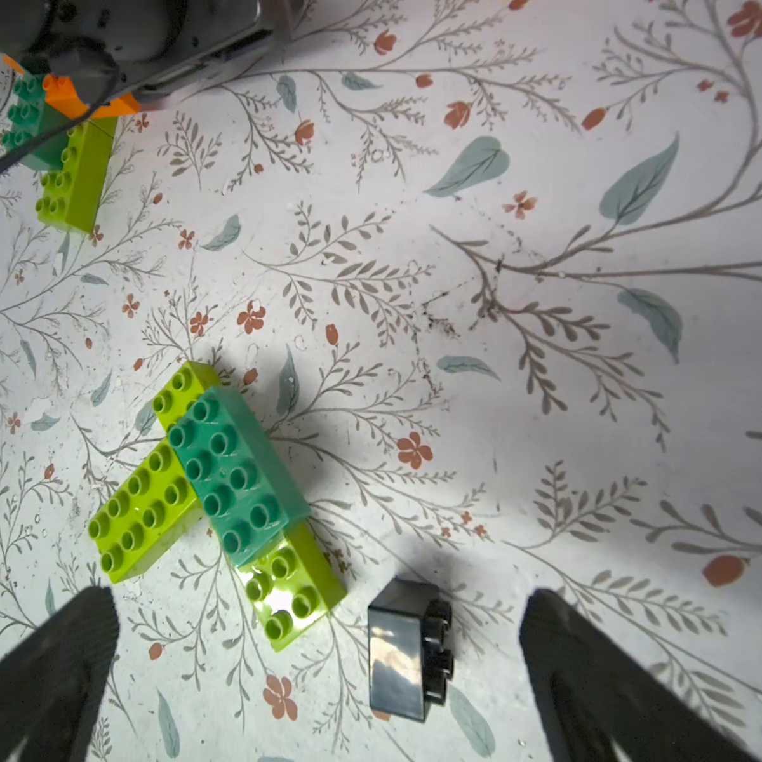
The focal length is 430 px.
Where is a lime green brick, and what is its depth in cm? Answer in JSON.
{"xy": [153, 509], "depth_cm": 18.6}
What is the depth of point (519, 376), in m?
0.17
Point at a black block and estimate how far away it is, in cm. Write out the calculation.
Position in the image: (407, 612)
Edge pixels: (369, 650), (446, 649)
Span in pixels = √((446 - 369)² + (650 - 649)²) = 77 px
True span ≈ 2.6 cm
Depth = focal length × true span / span in pixels = 430 × 2.6 / 77 = 14.5 cm
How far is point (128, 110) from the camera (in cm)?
25.4
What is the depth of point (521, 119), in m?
0.18
